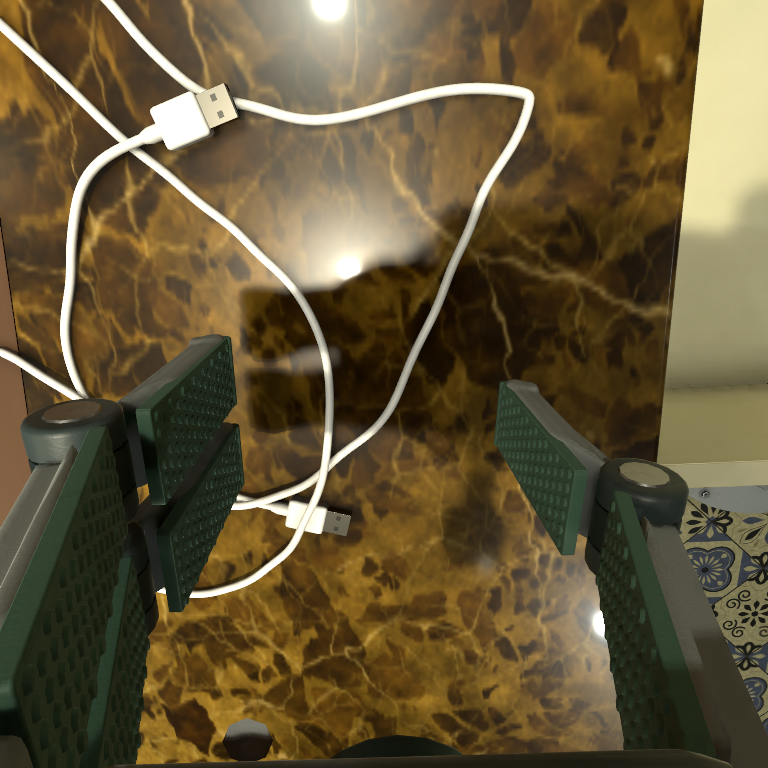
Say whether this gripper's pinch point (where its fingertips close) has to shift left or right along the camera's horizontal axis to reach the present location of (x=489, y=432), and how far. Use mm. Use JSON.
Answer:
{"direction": "right", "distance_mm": 55}

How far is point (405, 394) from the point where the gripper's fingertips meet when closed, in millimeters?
63

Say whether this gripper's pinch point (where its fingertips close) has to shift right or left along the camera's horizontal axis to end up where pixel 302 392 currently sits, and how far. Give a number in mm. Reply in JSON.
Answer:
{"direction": "left", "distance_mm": 33}

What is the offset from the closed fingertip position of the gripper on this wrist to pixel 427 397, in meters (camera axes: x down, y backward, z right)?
(-0.011, -0.060, 0.025)

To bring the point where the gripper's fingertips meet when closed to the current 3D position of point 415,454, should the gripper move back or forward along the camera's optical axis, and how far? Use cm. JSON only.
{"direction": "forward", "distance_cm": 6.9}

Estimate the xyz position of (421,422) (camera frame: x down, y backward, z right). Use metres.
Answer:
(0.018, -0.238, 0.018)

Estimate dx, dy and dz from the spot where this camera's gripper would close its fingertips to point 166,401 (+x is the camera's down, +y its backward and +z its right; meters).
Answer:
(-0.013, 0.049, -0.049)

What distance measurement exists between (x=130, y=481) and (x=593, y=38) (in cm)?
21.5

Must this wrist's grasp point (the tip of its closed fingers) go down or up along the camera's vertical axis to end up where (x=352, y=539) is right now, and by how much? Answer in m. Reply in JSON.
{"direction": "down", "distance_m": 0.062}

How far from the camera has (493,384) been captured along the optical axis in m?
0.23

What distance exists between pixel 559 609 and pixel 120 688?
233 mm

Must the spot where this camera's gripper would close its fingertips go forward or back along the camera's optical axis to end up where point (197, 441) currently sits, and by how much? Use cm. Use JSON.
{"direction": "back", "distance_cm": 2.7}

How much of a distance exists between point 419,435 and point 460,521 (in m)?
0.05

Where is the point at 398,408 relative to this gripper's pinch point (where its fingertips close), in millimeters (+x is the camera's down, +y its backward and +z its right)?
(-6, -62, 12)

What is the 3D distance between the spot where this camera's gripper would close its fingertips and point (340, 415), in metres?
0.07

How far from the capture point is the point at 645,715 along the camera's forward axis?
79mm

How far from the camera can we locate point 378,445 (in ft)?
0.80

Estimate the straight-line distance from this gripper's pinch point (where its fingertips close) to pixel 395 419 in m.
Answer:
0.07

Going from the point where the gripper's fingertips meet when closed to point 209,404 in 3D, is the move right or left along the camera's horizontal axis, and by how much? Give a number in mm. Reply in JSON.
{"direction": "left", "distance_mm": 49}

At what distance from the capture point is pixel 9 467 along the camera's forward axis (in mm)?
255
